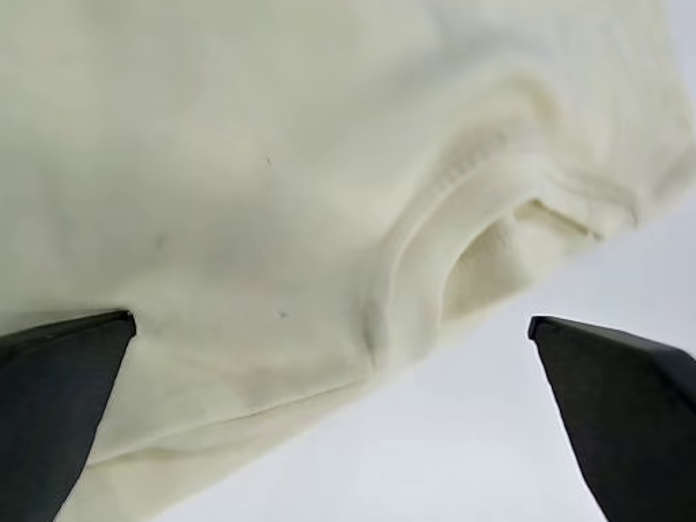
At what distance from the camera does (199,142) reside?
0.351 feet

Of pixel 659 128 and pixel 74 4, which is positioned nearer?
pixel 74 4

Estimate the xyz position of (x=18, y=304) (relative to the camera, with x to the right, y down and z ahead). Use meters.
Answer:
(-0.075, 0.010, 0.091)

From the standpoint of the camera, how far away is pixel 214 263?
104 millimetres

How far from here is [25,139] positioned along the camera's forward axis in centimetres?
9.1

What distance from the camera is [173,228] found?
0.351ft

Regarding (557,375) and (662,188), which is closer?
(557,375)

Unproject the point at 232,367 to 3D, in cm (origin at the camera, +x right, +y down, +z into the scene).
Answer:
(-3.0, 2.7, 10.3)

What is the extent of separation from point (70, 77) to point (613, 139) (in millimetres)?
230

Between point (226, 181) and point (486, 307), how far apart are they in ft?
0.354

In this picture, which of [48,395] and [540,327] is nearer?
[48,395]

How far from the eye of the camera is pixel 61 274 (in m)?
0.095

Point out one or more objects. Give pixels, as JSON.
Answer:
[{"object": "folded collar", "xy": [473, 235]}]

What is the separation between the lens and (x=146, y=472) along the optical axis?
0.339 feet

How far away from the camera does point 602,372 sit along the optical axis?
2.93 inches

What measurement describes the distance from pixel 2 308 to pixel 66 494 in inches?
1.78

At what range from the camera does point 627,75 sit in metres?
0.225

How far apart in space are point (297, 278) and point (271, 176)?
2.9 centimetres
